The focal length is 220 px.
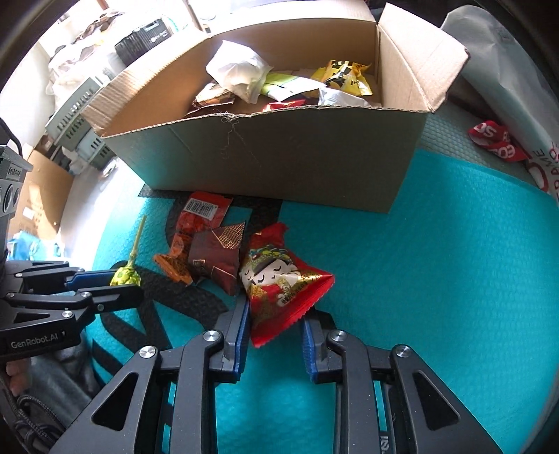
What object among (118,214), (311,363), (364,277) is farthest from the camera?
(118,214)

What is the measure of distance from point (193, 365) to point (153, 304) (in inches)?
4.67

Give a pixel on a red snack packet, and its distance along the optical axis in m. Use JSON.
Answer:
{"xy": [283, 290], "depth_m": 0.095}

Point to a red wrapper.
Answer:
(495, 139)

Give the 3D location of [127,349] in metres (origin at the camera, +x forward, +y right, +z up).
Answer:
(0.144, -0.136, -0.102)

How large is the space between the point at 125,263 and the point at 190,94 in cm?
21.6

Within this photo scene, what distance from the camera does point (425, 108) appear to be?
0.065m

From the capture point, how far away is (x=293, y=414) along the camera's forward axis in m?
0.099

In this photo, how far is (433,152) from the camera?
0.148 m

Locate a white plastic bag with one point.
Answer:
[516, 80]

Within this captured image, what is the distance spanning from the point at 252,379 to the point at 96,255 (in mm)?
228

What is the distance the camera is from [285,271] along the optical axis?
10.0 centimetres

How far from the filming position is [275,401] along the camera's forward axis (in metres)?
0.105

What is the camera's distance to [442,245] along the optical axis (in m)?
0.117

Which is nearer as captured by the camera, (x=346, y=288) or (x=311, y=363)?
(x=311, y=363)

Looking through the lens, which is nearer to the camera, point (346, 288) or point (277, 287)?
point (277, 287)

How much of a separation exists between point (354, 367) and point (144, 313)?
169 millimetres

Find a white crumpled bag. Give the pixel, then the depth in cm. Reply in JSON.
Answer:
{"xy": [237, 70], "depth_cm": 17.4}

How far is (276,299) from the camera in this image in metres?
0.095

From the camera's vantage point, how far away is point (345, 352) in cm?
7.0

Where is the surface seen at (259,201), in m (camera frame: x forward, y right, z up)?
(0.167, -0.013, 0.029)
